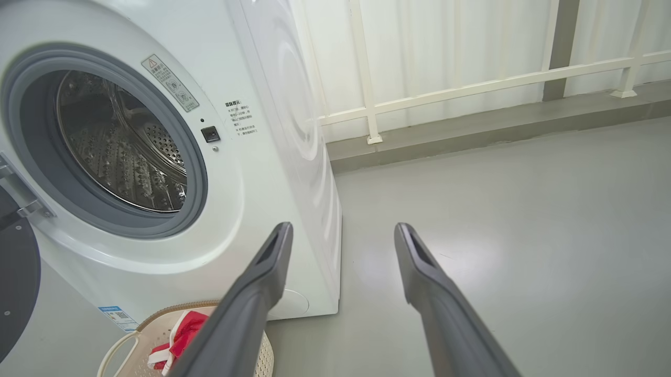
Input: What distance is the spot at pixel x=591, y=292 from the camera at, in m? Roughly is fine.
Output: 0.48 meters.
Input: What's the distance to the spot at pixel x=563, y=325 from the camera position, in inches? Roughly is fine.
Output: 18 inches.
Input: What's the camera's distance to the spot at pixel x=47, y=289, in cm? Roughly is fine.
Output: 93 centimeters.
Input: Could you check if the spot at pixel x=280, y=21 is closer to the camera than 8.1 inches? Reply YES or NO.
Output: NO.
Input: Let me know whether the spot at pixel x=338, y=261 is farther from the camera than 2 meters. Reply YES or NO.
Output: NO.
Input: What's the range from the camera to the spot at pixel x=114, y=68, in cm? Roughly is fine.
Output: 33 centimeters.
